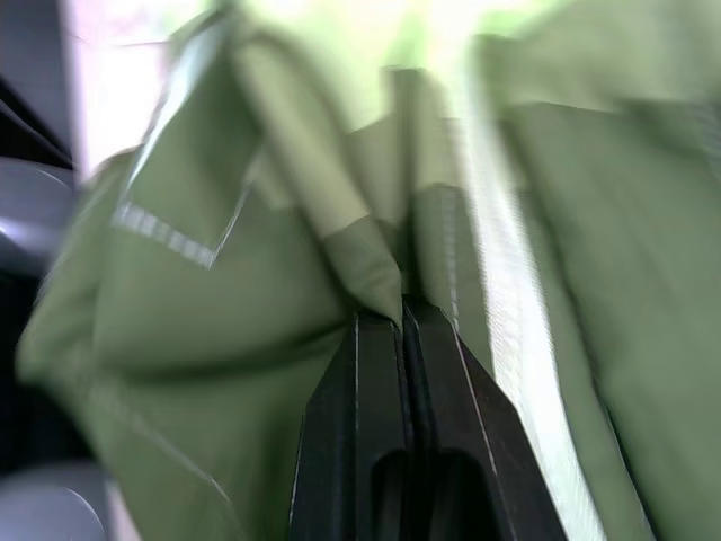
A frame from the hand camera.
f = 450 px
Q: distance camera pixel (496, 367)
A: 9.3 centimetres.
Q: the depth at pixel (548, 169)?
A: 10.8 centimetres.
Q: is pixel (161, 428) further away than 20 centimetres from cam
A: No.
